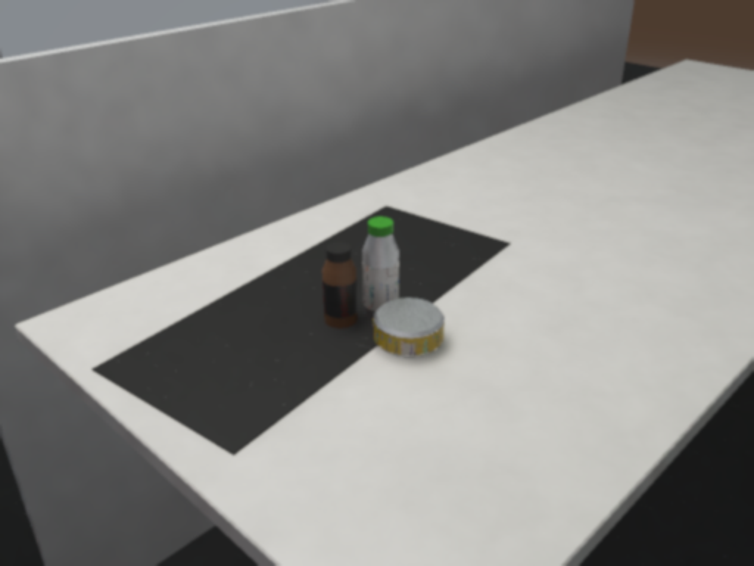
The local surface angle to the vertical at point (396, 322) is 89°.
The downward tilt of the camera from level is 30°.
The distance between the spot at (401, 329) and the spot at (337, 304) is 94 millimeters.
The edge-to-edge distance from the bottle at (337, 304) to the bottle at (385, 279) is 10 millimeters.
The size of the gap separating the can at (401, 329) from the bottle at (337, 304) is 32 millimeters.
